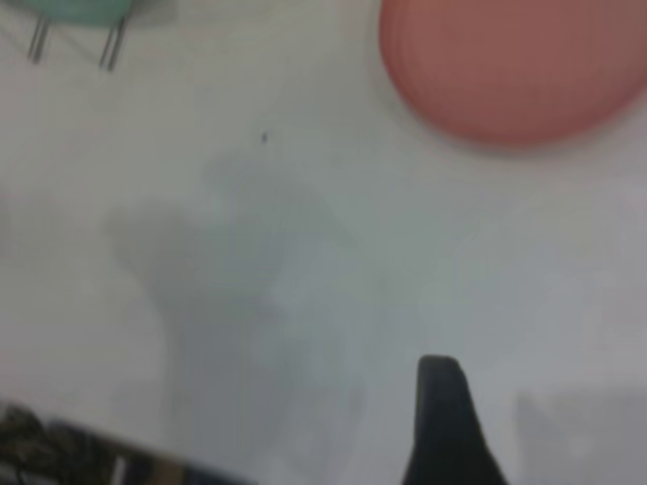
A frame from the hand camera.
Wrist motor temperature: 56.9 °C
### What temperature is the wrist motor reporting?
The wrist motor is reporting 56.9 °C.

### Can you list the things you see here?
reddish round dish, green object with metal wires, dark gripper tip, white surface

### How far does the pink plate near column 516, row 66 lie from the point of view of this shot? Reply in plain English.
I'd say 439mm.

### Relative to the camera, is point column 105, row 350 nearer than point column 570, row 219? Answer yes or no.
No.

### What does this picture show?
A blurry view looks down on a white surface with a reddish round dish, part of a green object with metal wires, and a dark gripper tip at the bottom edge.

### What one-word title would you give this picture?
Tabletop

